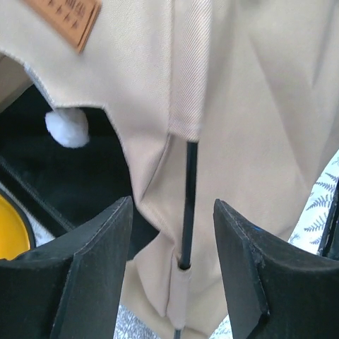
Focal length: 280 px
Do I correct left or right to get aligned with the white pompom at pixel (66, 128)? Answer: Pretty sure it's left.
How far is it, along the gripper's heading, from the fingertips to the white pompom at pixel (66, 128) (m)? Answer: 0.14 metres in the pointing direction.
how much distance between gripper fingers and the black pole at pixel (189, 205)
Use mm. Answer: 11 millimetres from the fingertips.
